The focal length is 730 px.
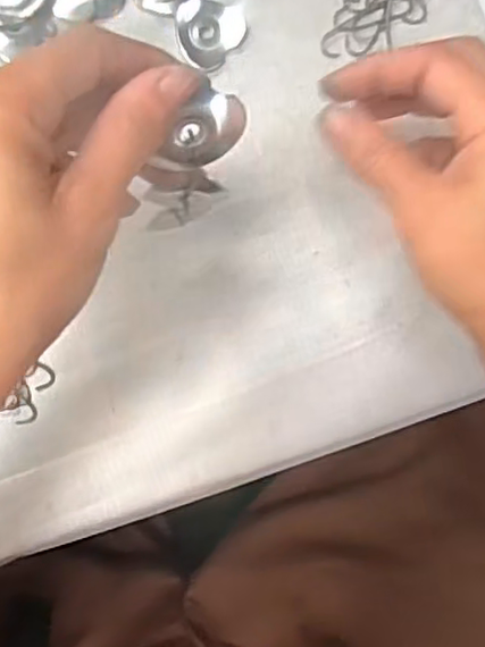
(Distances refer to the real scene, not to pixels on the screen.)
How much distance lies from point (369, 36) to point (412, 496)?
0.898 ft

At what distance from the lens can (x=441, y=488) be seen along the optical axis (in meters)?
0.467

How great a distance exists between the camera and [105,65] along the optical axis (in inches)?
8.32

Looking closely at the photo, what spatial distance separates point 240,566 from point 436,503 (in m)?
0.132

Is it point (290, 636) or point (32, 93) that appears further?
point (290, 636)

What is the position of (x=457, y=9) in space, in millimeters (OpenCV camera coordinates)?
(112, -168, 401)

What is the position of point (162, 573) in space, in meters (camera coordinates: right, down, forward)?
(-0.057, 0.172, 0.501)

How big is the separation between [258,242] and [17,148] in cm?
20.0

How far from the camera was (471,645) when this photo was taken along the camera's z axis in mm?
439

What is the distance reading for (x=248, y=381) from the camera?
0.365 metres

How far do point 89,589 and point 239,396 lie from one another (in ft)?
0.619

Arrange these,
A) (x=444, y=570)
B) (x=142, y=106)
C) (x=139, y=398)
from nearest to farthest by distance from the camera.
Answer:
1. (x=142, y=106)
2. (x=139, y=398)
3. (x=444, y=570)

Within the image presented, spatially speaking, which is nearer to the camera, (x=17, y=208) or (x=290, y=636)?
(x=17, y=208)

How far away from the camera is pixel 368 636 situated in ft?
1.476

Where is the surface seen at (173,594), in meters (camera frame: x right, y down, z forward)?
(-0.048, 0.181, 0.489)

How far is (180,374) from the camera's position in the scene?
36.5 centimetres

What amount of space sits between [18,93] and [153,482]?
0.734 ft

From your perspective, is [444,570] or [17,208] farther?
[444,570]

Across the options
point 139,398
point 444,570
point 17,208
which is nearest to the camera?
point 17,208

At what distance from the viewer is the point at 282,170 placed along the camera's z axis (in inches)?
15.08

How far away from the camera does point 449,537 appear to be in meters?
0.459

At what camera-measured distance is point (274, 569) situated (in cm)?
48.4

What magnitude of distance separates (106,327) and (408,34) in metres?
0.223
